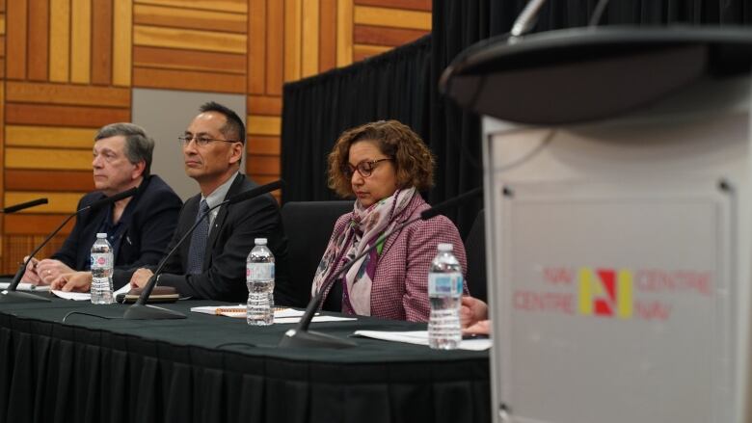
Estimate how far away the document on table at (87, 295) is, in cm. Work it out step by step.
Endpoints: (52, 293), (131, 287)
True size ≈ 27.4 cm
Apparent size = sqrt((131 - 52)^2 + (293 - 287)^2) = 79 px
Focal length ≈ 940 px
Distance from the camera = focal length * true size / apparent size = 940 * 27.4 / 79 = 326.0 cm
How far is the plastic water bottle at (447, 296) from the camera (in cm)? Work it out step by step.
Endpoints: (445, 243), (445, 349)
True size ≈ 20.3 cm
Apparent size = 349 - 243 = 106 px
Distance from the camera = focal length * true size / apparent size = 940 * 20.3 / 106 = 180.0 cm
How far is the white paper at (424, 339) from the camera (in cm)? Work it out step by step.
Endpoints: (356, 330), (491, 345)
True size ≈ 27.1 cm
Apparent size = sqrt((491 - 356)^2 + (345 - 330)^2) = 136 px
Distance from the camera = focal length * true size / apparent size = 940 * 27.1 / 136 = 187.3 cm
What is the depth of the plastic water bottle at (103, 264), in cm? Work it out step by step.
Endpoints: (102, 233), (101, 304)
True size ≈ 23.3 cm
Apparent size = sqrt((102 - 101)^2 + (304 - 233)^2) = 71 px
Distance from the camera = focal length * true size / apparent size = 940 * 23.3 / 71 = 308.5 cm
